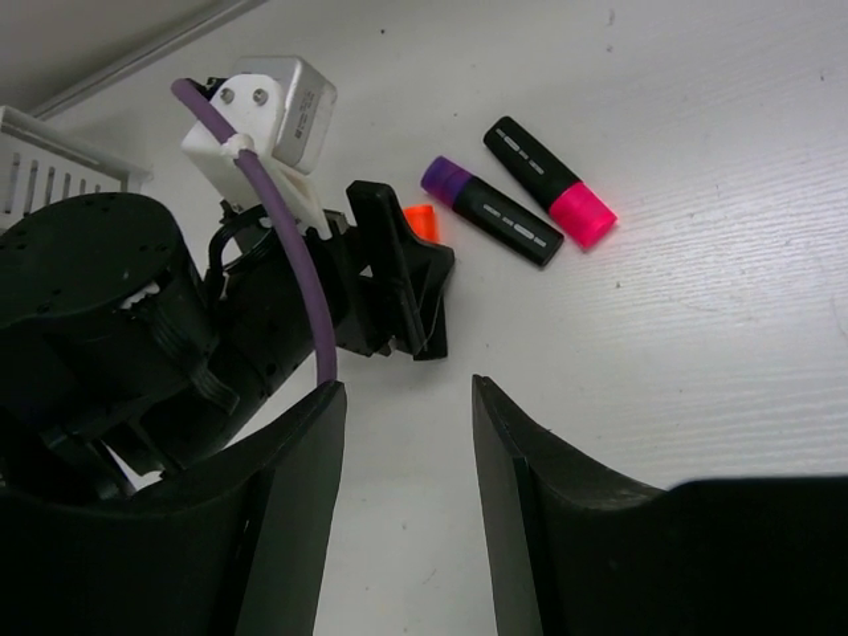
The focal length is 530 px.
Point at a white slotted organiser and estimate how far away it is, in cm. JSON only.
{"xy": [48, 166], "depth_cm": 43.0}
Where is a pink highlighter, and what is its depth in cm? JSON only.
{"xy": [543, 175], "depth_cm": 32.0}
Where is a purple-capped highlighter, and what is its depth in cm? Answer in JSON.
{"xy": [510, 224], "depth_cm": 32.6}
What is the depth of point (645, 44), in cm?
32.0
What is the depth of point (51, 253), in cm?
15.9
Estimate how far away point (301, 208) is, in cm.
22.5
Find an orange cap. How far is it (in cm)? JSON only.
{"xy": [419, 215], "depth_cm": 35.1}
